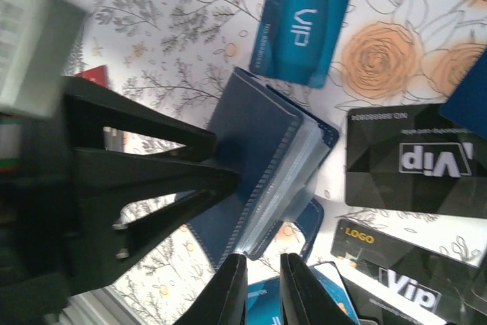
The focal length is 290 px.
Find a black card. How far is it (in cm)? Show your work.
Position in the image: (424, 167)
Endpoints: (442, 213), (452, 122)
Apparent size = √((452 - 442)² + (213 - 122)²) = 92 px
Physical size ≈ 4.4 cm
Distance = focal length · physical size / apparent size = 290 · 4.4 / 92 = 13.9 cm
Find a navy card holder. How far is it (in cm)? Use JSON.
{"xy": [257, 120], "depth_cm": 15.8}
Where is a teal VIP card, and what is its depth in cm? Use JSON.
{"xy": [301, 23], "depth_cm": 17.0}
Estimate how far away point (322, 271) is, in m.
0.17
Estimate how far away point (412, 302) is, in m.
0.15
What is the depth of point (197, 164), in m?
0.14
